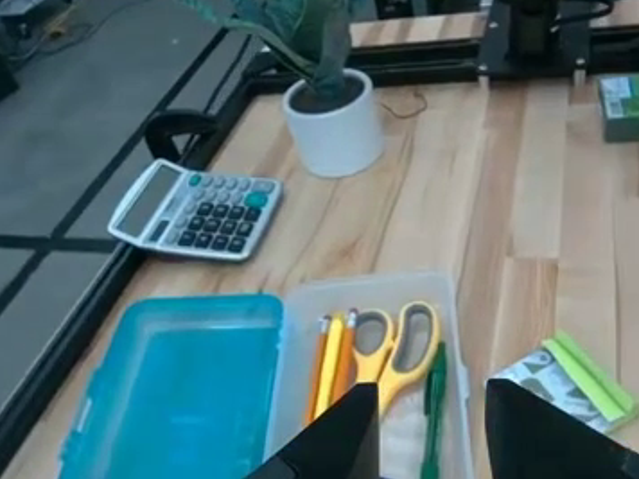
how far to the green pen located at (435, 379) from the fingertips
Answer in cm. 31.0 cm
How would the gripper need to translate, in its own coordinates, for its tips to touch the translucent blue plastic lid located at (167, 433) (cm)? 17.1 cm to the left, 18.9 cm down, 28.8 cm forward
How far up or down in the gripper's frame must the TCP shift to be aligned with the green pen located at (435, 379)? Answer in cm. 13.6 cm down
